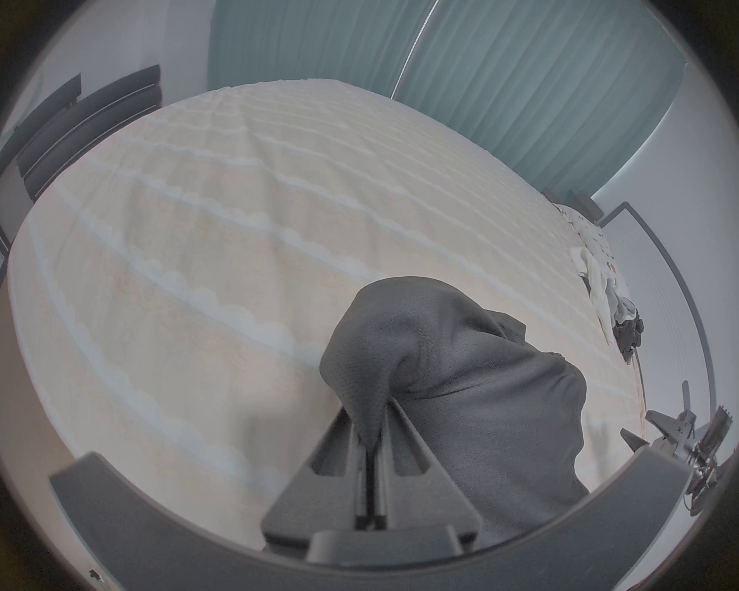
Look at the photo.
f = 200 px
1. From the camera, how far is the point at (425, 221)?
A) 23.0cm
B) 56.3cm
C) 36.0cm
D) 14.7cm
A)
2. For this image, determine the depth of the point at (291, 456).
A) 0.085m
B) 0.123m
A)
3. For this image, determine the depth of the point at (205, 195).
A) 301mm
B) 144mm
B)
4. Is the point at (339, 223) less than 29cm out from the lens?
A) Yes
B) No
A)
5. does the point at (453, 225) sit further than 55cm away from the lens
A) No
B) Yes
A)
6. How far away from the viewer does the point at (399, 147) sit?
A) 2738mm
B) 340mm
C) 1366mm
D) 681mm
B)
